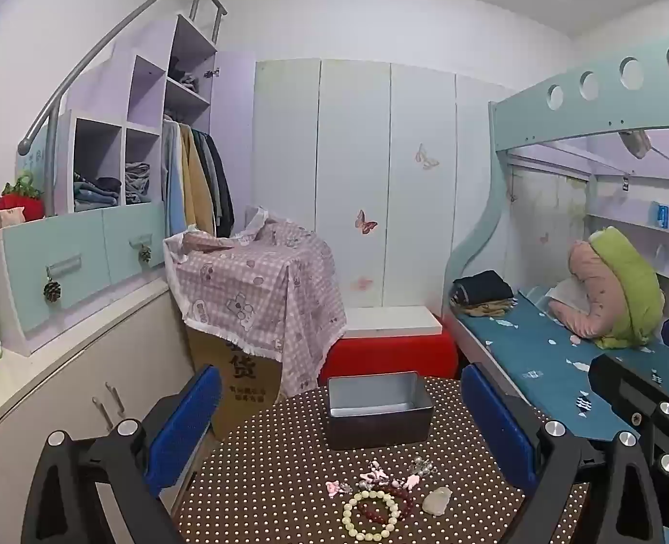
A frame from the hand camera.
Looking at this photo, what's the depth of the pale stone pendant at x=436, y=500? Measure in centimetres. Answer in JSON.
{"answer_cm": 25.9}

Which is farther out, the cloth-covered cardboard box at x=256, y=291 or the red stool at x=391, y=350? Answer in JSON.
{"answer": "red stool"}

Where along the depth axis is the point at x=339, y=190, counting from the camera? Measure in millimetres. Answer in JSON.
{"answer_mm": 1608}

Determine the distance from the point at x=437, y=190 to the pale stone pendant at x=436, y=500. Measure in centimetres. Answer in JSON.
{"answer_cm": 159.8}

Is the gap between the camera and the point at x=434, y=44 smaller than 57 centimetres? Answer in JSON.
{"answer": false}

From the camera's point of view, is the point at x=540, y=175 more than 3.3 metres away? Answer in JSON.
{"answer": false}

